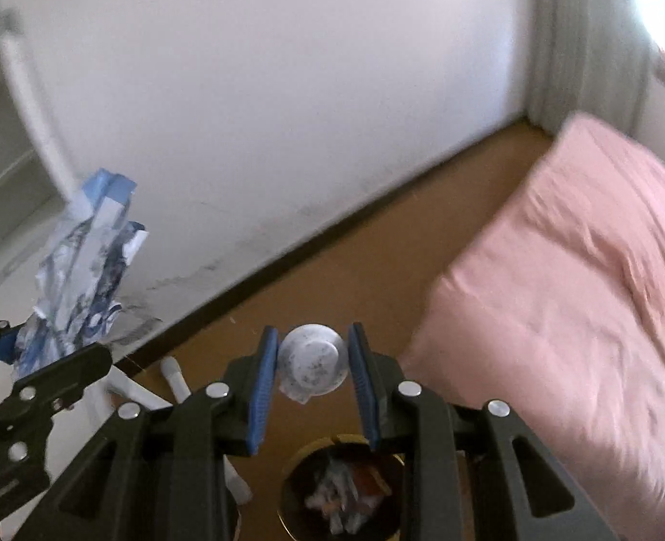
[request] Say whether pixel x=373, y=146 sits closer to the lens than pixel x=166, y=107 does.
[reply] Nope
[request] Distance from pixel x=300, y=261 to pixel x=373, y=146, in centimetres? Number only.
[reply] 49.1
[request] Tell me if pixel x=300, y=261 is farther away than pixel x=214, y=241.
[reply] Yep
[request] What's the 3D distance pixel x=214, y=241 to pixel x=291, y=193, in centimetres? Number only.
[reply] 27.8
[request] What's the z-distance of pixel x=372, y=98 from the camera, in centimetres? Number only.
[reply] 83.0
